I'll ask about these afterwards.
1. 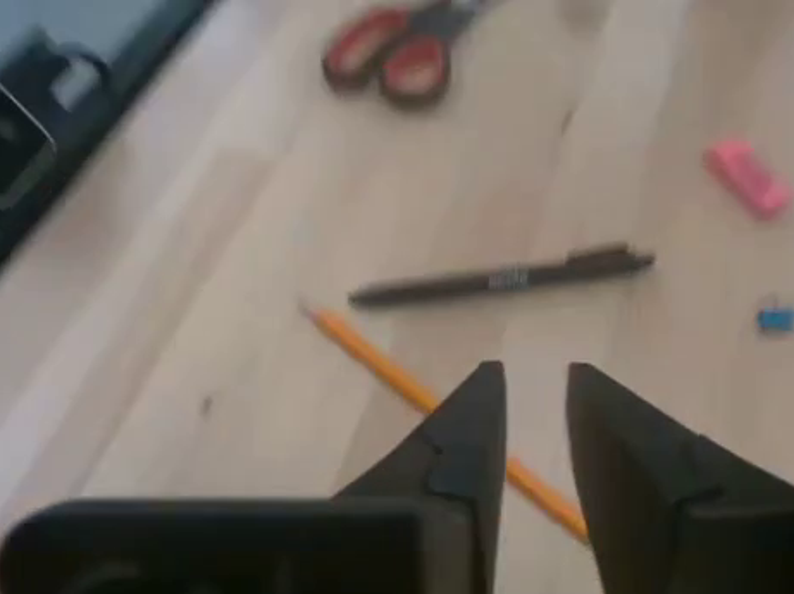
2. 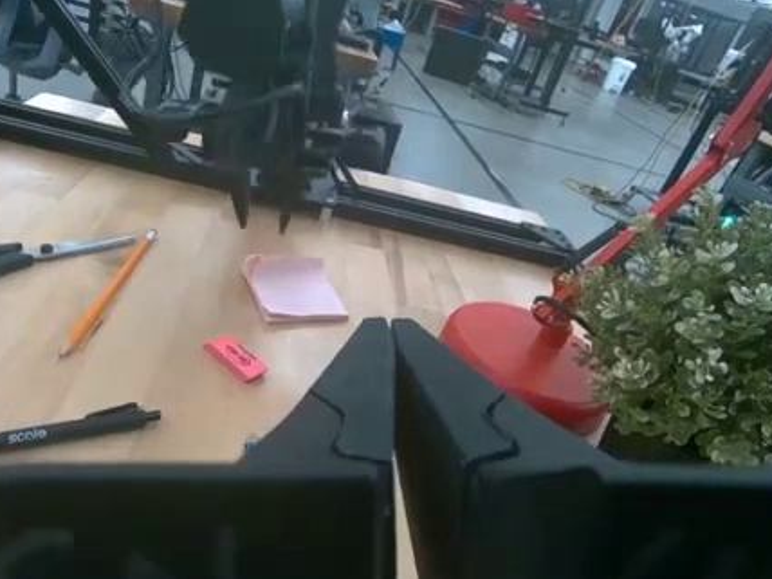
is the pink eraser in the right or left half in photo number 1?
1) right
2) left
1) right
